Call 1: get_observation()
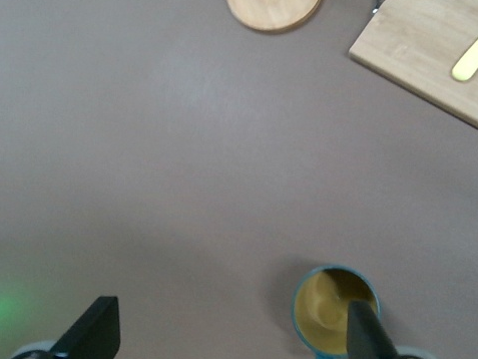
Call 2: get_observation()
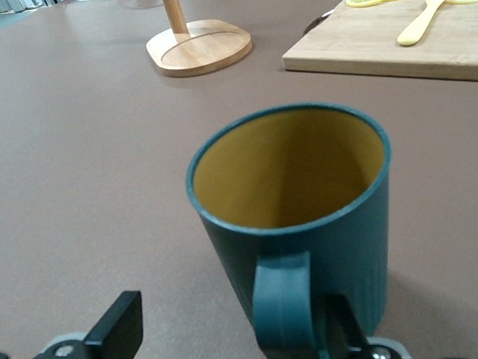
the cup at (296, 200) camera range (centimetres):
21
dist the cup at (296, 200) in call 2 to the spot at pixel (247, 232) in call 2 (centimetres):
9
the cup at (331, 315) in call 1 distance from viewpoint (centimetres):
42
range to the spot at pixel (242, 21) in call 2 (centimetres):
63
